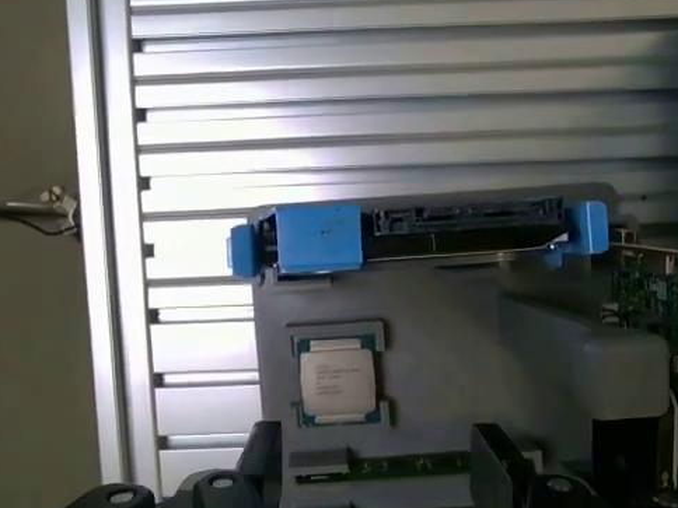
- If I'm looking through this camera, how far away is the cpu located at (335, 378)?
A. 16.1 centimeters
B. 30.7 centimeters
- B.
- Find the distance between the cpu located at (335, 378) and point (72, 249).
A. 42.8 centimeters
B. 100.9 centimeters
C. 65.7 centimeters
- B.
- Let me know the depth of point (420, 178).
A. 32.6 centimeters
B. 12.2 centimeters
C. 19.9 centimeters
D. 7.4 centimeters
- A.
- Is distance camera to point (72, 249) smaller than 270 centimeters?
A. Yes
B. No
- A.
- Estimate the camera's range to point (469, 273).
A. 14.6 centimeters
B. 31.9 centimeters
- B.
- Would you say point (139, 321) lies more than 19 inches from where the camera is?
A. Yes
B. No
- B.
